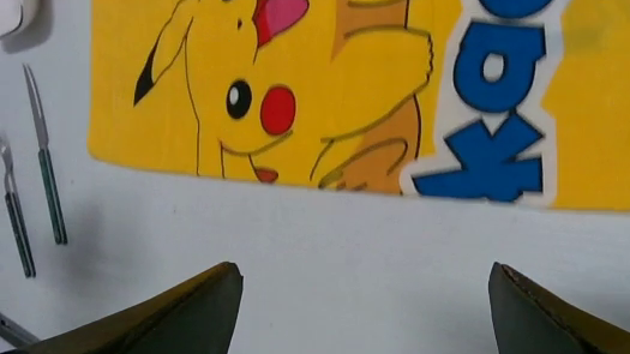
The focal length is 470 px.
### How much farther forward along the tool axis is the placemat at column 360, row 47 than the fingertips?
roughly 7.2 in

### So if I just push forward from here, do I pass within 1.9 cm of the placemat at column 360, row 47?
no

